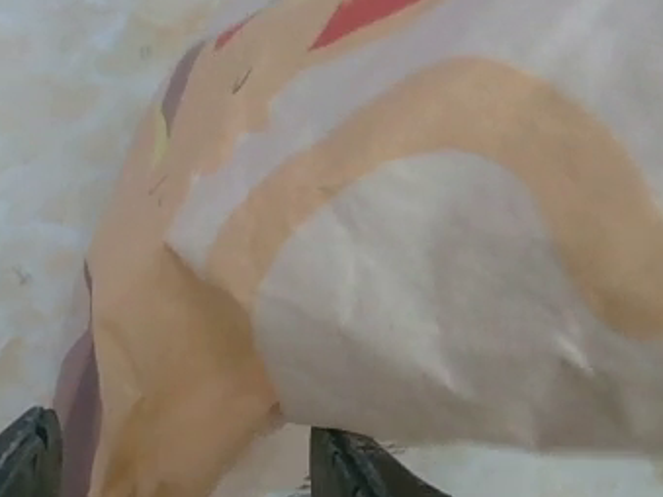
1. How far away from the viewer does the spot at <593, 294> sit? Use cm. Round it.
11 centimeters from the camera.
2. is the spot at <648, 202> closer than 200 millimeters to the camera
yes
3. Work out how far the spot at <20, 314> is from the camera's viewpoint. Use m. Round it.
It's 0.28 meters away.
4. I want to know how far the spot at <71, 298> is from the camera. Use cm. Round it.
About 29 centimeters from the camera.
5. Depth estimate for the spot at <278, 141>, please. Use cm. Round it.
Maybe 14 centimeters.
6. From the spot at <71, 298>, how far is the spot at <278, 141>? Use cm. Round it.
My estimate is 18 centimeters.
